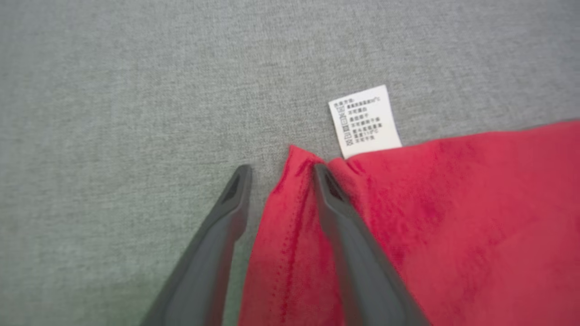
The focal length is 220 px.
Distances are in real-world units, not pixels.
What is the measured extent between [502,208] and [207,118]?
5.42 inches

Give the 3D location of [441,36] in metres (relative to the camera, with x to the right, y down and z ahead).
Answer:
(0.079, -0.061, 0.111)

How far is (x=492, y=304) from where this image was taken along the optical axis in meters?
0.08

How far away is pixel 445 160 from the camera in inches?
3.87

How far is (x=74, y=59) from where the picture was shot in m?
0.12

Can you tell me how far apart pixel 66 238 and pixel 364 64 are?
0.16m

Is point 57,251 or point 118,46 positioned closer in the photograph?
point 57,251

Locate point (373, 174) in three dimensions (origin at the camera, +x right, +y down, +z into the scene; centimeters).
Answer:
(3.7, 0.8, 9.7)

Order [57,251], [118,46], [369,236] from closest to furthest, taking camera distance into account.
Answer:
[369,236], [57,251], [118,46]

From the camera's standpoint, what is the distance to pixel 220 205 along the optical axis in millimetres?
78

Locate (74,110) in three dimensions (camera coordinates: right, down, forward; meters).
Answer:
(-0.107, -0.023, 0.107)

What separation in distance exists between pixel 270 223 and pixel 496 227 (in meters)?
0.10

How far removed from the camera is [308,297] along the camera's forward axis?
0.286 feet

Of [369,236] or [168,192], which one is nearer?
[369,236]

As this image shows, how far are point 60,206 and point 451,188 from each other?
0.574ft

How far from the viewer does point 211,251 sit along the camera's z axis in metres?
0.06

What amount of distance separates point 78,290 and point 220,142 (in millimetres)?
86

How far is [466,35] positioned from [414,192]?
0.09 metres

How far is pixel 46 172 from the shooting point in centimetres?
9.9

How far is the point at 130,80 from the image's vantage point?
0.11 meters

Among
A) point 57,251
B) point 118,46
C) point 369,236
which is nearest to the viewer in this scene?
point 369,236

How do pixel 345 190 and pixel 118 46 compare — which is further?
pixel 118 46

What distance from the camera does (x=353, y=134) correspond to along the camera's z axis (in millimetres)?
99
